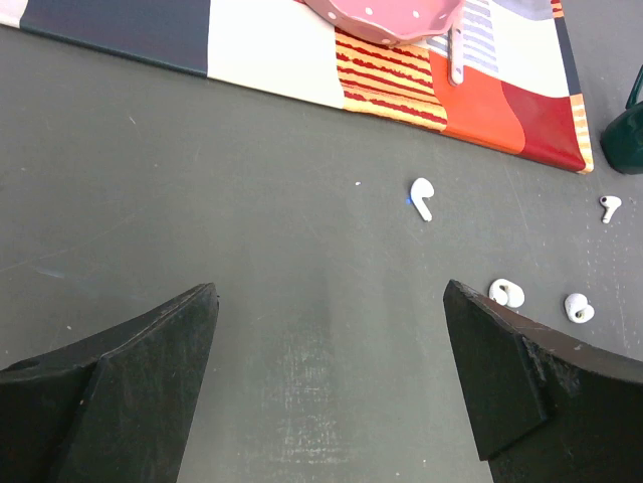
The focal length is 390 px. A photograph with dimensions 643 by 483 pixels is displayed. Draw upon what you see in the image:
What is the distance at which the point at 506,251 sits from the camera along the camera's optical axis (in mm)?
328

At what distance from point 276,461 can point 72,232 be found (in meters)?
0.156

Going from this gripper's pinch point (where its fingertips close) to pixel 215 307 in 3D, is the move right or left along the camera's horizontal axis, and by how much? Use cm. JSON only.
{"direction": "left", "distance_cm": 4.4}

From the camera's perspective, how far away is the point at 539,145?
36.2 cm

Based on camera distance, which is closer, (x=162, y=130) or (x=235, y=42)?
(x=162, y=130)

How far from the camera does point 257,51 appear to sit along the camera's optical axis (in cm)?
26.1

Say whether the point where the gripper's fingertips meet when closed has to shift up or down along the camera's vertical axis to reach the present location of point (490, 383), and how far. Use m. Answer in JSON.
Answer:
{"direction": "down", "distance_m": 0.019}

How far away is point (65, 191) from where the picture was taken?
0.193 meters

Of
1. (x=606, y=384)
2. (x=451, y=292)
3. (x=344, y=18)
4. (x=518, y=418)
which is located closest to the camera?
(x=606, y=384)

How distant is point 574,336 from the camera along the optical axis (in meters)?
0.341

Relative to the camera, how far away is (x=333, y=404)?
22.8 centimetres

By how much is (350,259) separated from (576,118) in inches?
12.57

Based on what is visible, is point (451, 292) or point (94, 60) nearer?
point (451, 292)

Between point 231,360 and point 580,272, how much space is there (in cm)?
33.3

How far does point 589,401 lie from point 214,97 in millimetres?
240

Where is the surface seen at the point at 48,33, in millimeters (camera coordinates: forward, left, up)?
(205, 147, 110)

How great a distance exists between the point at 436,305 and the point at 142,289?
0.629ft

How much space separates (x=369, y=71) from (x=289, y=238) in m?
0.154

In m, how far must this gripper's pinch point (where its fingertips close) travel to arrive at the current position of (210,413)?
0.103

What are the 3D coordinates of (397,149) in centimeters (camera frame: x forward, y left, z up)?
(30.0, -5.4, 7.1)

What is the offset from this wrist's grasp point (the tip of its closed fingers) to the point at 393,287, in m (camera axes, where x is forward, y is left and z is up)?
(0.118, -0.044, -0.011)

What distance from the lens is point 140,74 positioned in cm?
22.4

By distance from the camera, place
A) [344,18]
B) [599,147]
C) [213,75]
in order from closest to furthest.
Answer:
[213,75] → [344,18] → [599,147]

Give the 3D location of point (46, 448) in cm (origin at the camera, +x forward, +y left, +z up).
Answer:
(6.5, 4.7, -3.4)

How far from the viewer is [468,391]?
122 millimetres

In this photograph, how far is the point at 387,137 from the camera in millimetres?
298

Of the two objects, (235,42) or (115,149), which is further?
(235,42)
